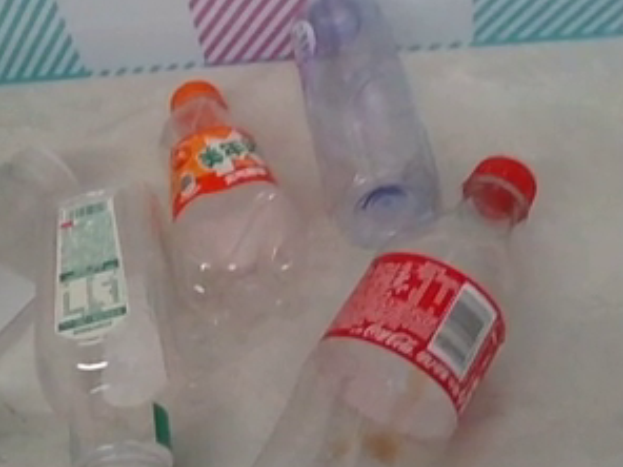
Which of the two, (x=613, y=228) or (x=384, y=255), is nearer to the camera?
(x=384, y=255)

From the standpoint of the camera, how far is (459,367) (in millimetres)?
302

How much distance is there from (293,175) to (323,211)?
0.03m

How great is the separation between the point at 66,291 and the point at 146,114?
199mm

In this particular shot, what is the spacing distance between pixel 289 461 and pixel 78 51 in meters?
0.38

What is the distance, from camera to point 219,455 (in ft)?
1.13

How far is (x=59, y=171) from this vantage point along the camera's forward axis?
41.5cm

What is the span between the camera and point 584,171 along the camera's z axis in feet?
1.39

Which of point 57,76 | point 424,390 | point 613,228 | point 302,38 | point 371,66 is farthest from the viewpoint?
point 57,76

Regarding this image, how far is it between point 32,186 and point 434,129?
21.6 cm

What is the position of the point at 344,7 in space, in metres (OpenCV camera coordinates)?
(0.017, -0.123, 0.465)

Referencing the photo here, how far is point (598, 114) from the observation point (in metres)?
0.45

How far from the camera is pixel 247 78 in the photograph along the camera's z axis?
523 millimetres

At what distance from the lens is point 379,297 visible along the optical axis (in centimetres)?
31.3

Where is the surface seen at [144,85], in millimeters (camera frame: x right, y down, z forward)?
(-108, -95, 538)

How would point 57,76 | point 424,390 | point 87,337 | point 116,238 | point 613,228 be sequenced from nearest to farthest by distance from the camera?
point 424,390
point 87,337
point 116,238
point 613,228
point 57,76

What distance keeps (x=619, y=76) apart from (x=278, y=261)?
235 millimetres

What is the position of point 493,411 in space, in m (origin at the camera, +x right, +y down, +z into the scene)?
(0.075, 0.074, 0.341)

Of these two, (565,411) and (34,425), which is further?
(34,425)

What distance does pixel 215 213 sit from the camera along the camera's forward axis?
1.212 ft

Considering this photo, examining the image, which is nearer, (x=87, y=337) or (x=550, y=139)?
(x=87, y=337)

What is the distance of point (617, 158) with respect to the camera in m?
0.43

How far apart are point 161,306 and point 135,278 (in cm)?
1.6
